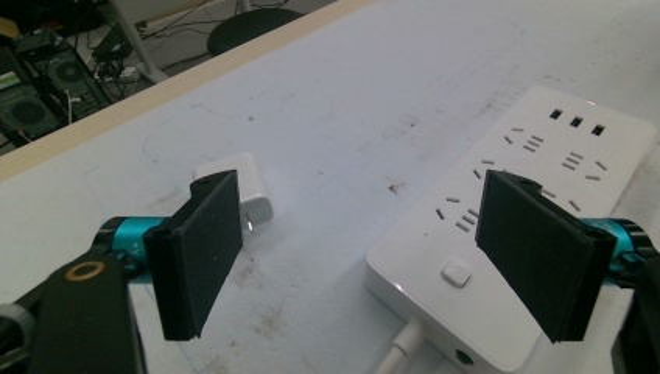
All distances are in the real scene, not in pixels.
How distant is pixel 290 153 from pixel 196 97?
0.14m

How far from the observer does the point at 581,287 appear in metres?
0.07

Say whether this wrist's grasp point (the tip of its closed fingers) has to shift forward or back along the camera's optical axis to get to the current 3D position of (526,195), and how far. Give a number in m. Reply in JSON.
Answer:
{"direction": "back", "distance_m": 0.028}

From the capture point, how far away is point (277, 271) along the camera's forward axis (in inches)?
8.43

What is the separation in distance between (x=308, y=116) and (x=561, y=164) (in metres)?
0.20

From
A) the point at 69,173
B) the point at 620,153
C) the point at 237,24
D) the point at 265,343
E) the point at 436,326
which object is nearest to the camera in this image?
the point at 436,326

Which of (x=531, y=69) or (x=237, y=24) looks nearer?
(x=531, y=69)

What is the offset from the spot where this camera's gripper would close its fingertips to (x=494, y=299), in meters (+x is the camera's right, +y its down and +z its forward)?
(0.070, 0.047, 0.049)

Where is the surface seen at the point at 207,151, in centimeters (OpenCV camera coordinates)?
(-10.7, -3.1, 29.5)

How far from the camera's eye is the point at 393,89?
0.33 meters

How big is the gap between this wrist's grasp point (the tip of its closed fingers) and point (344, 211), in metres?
0.13

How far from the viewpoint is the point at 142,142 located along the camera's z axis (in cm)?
31.1

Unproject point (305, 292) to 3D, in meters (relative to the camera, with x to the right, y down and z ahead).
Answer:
(-0.015, 0.063, 0.204)

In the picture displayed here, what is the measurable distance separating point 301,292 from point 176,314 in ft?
0.45

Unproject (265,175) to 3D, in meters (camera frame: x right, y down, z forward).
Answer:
(-0.052, -0.010, 0.271)

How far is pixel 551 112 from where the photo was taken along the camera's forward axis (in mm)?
249

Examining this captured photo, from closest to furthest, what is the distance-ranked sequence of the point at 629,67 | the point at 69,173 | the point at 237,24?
1. the point at 69,173
2. the point at 629,67
3. the point at 237,24

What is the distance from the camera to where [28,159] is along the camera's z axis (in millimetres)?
332

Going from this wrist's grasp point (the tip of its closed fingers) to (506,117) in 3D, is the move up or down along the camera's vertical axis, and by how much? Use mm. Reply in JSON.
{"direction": "up", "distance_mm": 59}

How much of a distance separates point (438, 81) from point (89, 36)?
100.23 inches

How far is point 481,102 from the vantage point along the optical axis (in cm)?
31.1

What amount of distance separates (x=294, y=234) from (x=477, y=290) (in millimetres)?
118

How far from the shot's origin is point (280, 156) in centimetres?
28.3

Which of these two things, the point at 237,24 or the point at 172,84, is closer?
the point at 172,84

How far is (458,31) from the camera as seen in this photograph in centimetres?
40.0

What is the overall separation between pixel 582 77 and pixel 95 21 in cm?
267.0

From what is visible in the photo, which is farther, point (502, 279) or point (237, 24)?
point (237, 24)
